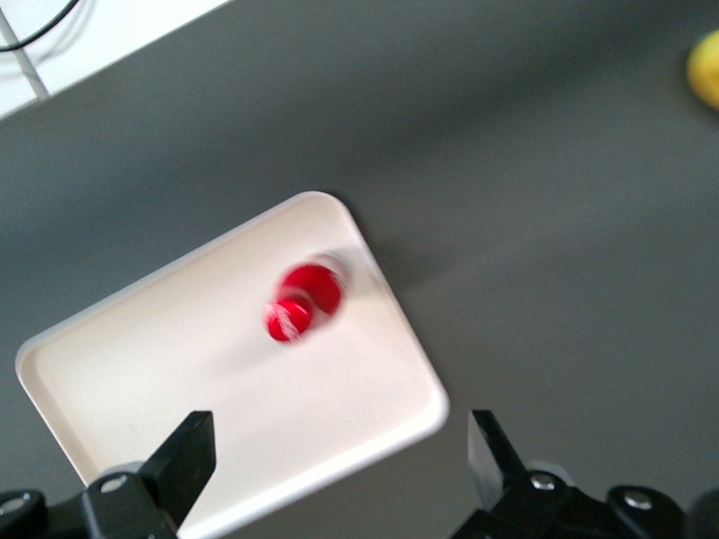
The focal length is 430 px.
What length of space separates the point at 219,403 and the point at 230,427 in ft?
0.090

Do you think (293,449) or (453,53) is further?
(293,449)

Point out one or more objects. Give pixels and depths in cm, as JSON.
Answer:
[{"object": "tray", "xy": [146, 381], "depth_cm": 43.6}]

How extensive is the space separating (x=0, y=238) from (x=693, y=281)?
2.242 feet

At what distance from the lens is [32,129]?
40.8cm

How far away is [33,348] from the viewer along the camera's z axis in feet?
1.413

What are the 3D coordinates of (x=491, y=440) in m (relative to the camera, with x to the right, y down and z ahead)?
(0.034, 0.046, 0.115)

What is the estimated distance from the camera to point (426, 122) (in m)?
0.408

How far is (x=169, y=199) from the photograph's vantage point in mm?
416

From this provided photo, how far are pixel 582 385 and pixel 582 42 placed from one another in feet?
1.093

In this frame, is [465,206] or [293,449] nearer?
[465,206]

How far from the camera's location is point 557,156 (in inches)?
16.20

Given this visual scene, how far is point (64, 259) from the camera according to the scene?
0.422 meters

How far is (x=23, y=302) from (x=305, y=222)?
0.293 metres

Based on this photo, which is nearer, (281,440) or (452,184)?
(452,184)

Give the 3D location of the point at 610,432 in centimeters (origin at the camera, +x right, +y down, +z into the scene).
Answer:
(25.4, 16.9, 44.4)

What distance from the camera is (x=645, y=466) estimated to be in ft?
1.471

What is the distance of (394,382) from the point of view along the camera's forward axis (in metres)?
0.432
